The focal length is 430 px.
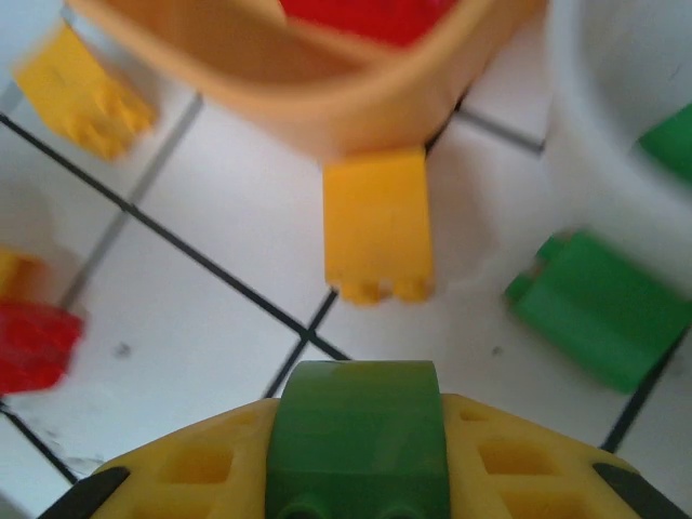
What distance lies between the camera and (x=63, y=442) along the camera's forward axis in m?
0.17

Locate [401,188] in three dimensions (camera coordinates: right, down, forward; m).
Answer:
(0.016, -0.022, 0.126)

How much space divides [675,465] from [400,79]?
0.13m

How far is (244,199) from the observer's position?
0.17 metres

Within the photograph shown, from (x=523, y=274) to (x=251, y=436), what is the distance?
107mm

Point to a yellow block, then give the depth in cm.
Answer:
(377, 223), 12.6 cm

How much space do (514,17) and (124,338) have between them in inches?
7.57

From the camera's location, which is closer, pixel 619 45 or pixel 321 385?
pixel 321 385

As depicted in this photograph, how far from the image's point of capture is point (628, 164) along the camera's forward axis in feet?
0.27

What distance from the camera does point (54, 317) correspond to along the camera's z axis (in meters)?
0.17

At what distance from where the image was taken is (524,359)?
0.14 m

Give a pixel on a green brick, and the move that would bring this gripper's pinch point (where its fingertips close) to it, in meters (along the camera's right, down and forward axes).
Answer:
(355, 415), offset (0.000, -0.007, -0.017)

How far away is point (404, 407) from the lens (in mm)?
80

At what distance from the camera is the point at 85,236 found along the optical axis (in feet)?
0.62

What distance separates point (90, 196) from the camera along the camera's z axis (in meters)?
0.19

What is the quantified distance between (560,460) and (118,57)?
0.775ft

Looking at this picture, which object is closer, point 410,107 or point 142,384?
point 410,107

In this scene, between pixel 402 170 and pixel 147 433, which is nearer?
pixel 402 170

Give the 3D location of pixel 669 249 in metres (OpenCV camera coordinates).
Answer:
(0.076, -0.004, 0.100)
